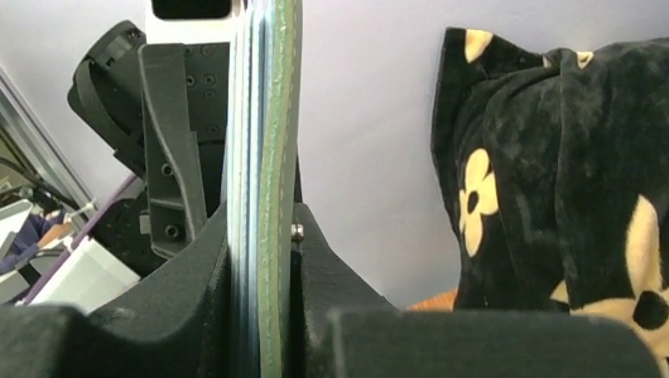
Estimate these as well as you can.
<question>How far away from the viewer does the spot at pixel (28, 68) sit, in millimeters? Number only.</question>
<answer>650</answer>
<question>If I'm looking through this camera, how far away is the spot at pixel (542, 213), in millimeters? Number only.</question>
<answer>526</answer>
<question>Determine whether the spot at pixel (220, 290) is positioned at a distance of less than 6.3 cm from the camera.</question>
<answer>nope</answer>
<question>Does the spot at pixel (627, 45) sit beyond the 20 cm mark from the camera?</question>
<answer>yep</answer>
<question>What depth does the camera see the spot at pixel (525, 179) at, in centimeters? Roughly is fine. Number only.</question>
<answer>54</answer>
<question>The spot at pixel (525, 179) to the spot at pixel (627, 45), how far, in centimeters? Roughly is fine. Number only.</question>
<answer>17</answer>
